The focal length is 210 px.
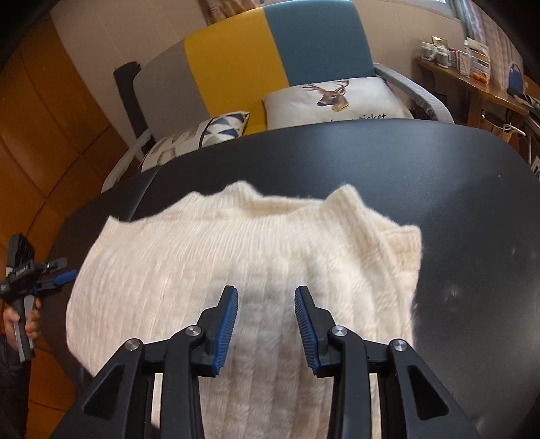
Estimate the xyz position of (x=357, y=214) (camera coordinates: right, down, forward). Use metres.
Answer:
(0.075, -0.017, 0.161)

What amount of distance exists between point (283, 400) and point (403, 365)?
8.3cm

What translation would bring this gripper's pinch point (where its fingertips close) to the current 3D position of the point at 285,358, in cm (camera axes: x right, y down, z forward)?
(1.1, 4.3, -1.3)

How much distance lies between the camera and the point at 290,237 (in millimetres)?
179

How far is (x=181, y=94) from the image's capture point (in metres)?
0.756

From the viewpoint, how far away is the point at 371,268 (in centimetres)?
13.4

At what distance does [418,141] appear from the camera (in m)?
0.253

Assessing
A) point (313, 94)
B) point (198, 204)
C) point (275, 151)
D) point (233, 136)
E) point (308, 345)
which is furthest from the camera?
point (233, 136)

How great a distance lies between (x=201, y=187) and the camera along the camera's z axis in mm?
339

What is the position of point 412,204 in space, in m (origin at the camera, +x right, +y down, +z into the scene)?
(0.172, -0.035, 0.201)

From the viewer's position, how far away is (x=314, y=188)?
0.258 m

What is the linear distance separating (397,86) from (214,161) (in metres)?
0.658

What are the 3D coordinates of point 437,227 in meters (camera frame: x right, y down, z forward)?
(0.189, -0.007, 0.174)

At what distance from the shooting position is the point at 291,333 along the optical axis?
125 mm

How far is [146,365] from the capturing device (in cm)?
6.1

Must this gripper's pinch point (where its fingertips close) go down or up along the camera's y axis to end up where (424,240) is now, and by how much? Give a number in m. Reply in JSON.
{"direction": "up", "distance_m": 0.030}

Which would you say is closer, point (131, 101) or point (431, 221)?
point (431, 221)

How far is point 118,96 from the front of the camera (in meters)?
0.923

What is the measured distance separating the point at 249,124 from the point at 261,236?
0.821 metres

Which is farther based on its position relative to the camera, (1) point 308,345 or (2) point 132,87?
(2) point 132,87

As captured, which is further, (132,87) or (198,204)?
(132,87)

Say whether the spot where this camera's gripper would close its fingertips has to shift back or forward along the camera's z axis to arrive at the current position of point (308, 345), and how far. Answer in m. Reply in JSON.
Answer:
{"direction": "back", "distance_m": 0.053}

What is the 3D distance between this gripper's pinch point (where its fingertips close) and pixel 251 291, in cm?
2.9

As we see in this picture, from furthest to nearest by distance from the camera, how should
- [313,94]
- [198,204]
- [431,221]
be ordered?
1. [313,94]
2. [198,204]
3. [431,221]

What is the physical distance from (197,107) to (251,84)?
283 mm

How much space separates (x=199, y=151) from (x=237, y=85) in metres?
0.528

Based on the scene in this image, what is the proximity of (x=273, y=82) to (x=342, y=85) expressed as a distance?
0.290 metres
